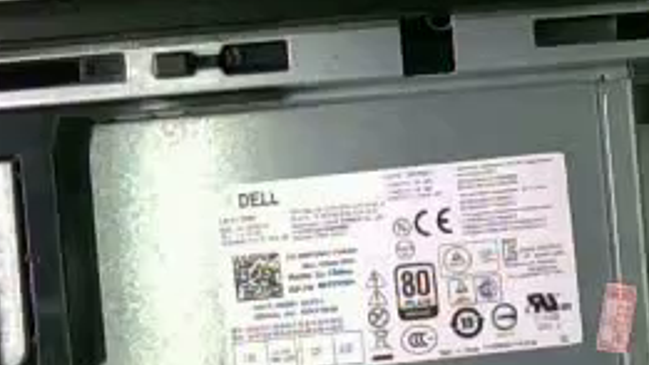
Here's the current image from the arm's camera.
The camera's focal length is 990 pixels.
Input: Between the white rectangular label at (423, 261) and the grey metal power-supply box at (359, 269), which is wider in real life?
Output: the grey metal power-supply box
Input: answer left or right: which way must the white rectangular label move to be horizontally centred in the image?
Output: left
